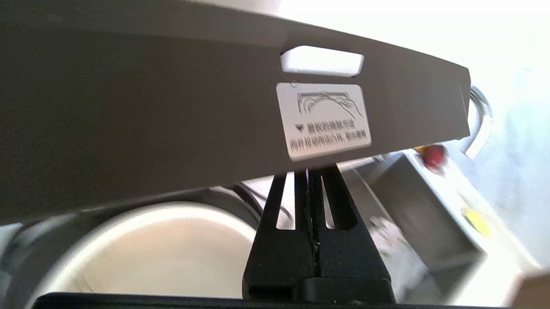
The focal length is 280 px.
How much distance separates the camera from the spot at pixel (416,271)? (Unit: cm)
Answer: 91.8
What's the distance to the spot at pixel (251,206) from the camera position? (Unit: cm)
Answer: 34.1
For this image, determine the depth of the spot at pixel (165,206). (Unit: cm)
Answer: 28.7
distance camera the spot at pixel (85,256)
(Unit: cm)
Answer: 25.5
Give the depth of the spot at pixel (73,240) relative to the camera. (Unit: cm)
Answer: 26.3
